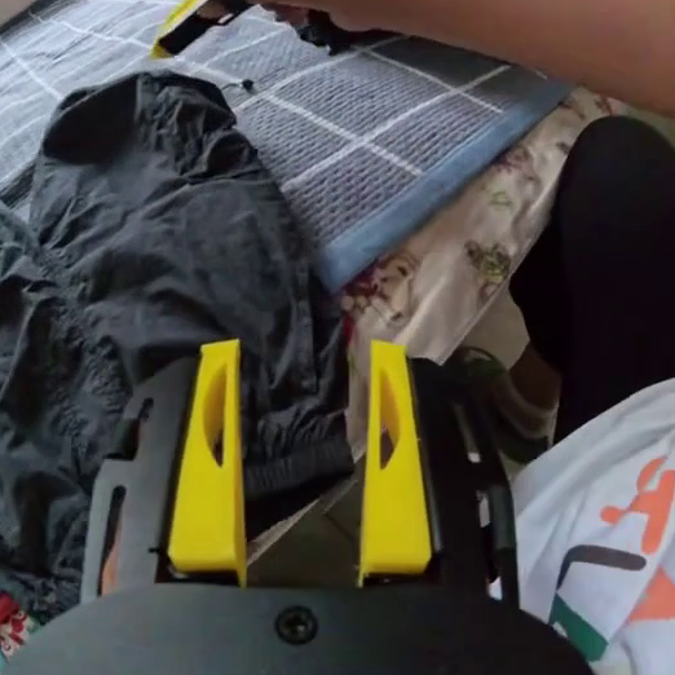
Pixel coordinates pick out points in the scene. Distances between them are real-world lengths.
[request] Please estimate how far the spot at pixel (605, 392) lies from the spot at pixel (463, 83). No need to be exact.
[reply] 0.40 m
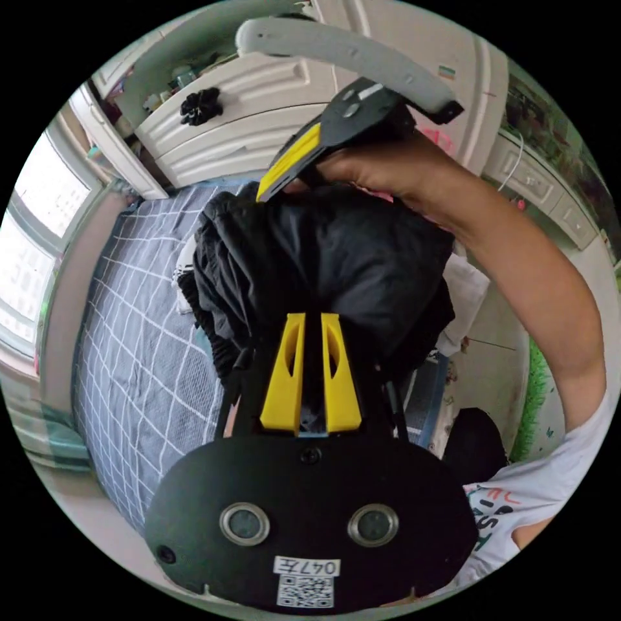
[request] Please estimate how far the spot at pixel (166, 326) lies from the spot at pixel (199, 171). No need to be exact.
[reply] 0.74 m
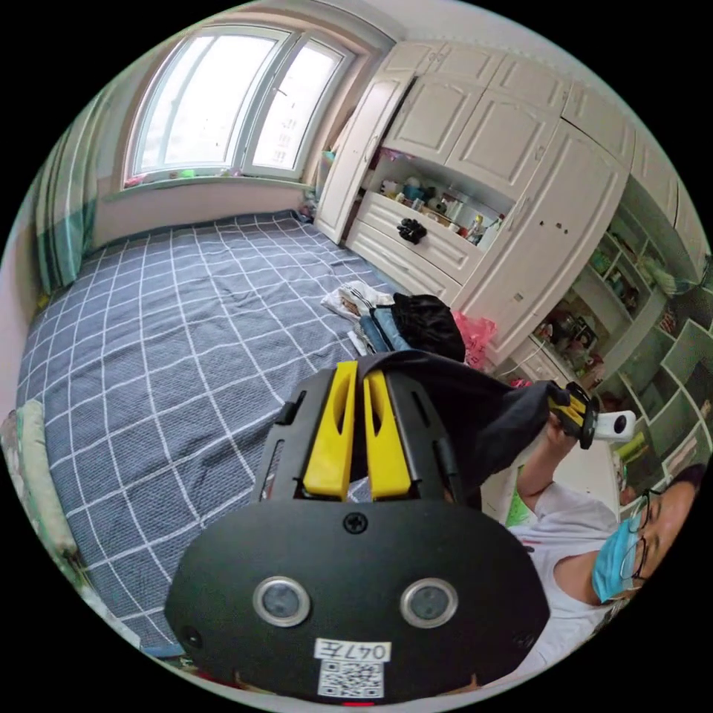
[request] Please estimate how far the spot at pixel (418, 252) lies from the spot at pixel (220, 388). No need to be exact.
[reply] 1.31 m
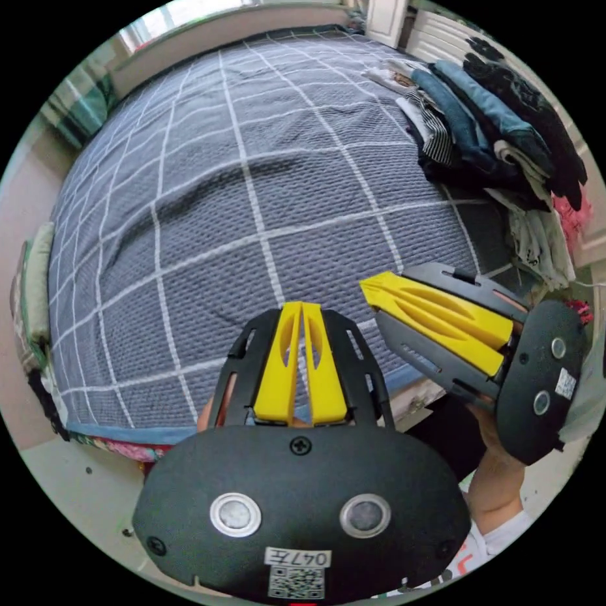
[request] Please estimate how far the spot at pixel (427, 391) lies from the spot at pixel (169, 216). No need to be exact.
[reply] 0.54 m
